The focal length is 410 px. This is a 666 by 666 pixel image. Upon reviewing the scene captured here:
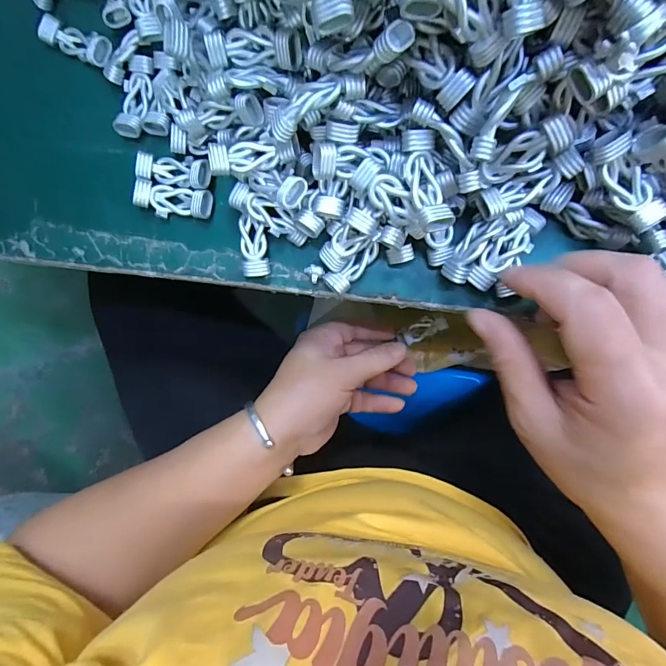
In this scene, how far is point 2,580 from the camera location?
0.645 feet

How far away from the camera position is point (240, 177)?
0.694 feet

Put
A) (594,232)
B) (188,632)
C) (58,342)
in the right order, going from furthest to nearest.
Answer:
(58,342)
(594,232)
(188,632)

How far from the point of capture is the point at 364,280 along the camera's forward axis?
23.1 centimetres

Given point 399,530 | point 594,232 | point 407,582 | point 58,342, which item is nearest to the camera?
point 407,582

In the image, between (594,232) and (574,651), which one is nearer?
(574,651)

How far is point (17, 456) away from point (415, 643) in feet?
4.590

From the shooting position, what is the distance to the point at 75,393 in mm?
1107

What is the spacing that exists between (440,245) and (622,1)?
0.353 feet

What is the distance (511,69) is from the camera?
0.165 meters

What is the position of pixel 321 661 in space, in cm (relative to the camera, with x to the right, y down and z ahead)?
(-0.4, 11.4, 14.2)

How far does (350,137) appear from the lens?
7.48 inches

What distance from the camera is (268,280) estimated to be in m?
0.236

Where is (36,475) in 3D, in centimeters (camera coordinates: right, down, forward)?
(-84.0, 40.1, 114.2)

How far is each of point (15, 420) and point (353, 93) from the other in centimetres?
136.3

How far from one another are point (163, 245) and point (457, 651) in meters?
0.239

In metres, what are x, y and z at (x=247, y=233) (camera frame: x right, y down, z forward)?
(-0.048, -0.055, 0.226)

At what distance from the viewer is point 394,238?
202 mm

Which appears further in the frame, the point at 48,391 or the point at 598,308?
the point at 48,391

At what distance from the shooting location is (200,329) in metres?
0.496

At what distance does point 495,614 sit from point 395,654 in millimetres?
45

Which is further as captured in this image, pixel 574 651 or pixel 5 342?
pixel 5 342

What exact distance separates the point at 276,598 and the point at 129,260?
19.7 centimetres
